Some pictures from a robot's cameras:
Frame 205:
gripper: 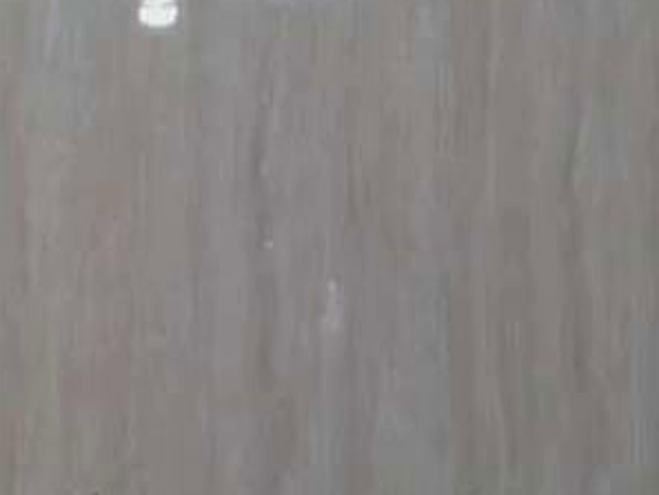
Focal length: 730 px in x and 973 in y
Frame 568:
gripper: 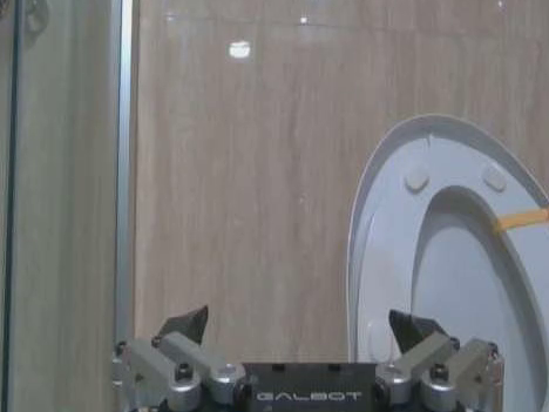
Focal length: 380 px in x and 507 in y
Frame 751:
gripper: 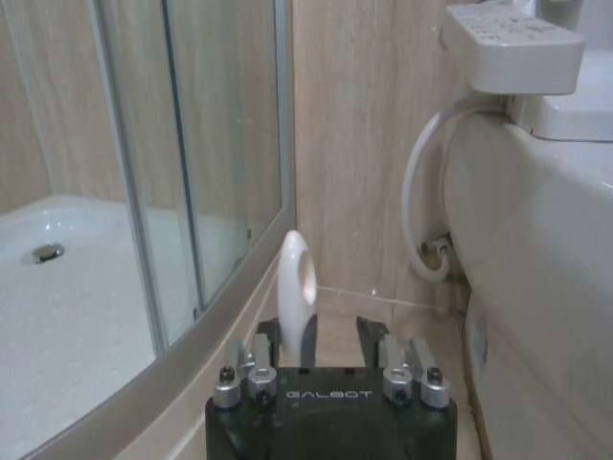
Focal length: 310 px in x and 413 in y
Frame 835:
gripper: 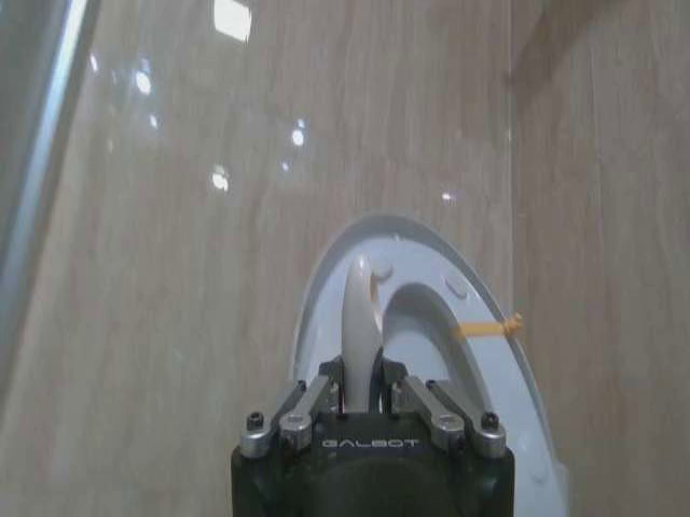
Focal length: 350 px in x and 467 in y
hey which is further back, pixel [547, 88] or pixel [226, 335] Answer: pixel [547, 88]
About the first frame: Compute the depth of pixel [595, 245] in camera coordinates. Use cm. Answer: 91.1
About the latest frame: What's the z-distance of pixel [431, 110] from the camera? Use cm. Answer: 95.7
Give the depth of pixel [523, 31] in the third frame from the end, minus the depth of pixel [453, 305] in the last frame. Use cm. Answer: 37.4
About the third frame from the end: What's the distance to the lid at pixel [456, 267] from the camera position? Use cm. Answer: 60.4
